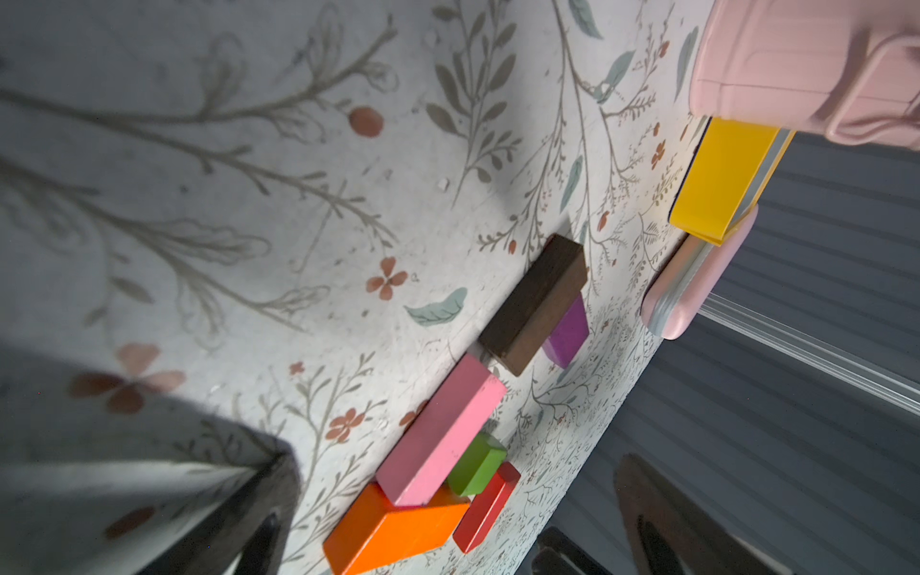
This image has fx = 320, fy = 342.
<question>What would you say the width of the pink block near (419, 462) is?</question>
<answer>Something like 2.6 cm.</answer>
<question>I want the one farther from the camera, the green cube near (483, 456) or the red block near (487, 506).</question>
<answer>The red block is further away.</answer>
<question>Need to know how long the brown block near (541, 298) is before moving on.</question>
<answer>6.0 cm.</answer>
